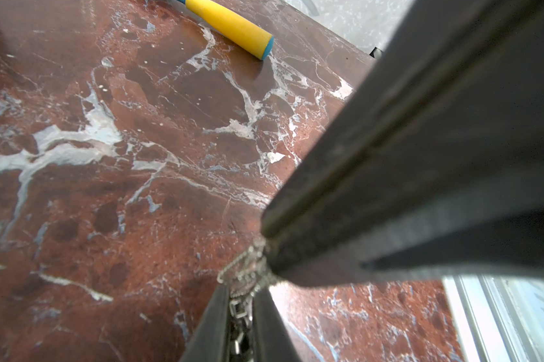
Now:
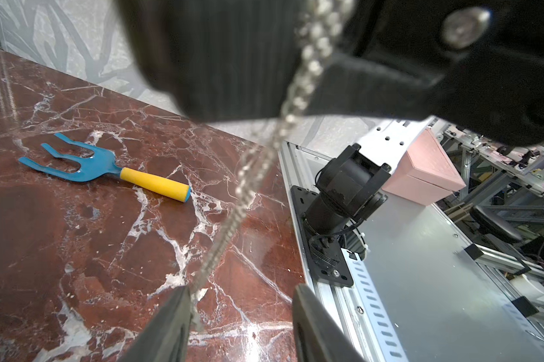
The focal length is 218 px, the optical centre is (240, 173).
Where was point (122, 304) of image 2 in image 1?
[168, 124]
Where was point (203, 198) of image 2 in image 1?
[285, 67]
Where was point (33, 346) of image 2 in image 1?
[43, 117]
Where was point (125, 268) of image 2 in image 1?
[178, 91]
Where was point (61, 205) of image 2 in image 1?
[111, 5]
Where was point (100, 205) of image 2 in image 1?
[157, 22]
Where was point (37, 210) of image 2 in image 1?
out of view
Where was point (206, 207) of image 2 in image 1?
[288, 76]
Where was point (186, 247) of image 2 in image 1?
[259, 103]
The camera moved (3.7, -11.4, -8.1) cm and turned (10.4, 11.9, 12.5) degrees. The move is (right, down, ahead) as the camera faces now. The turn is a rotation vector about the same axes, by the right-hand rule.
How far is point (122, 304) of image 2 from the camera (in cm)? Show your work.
Match in image 1: (168, 124)
Lens distortion: small, but non-square pixels can throw off triangulation
Depth by eye ~ 21.7 cm
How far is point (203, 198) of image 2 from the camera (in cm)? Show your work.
Match in image 1: (285, 67)
Lens distortion: small, but non-square pixels can throw off triangulation
Depth by eye ~ 36.7 cm
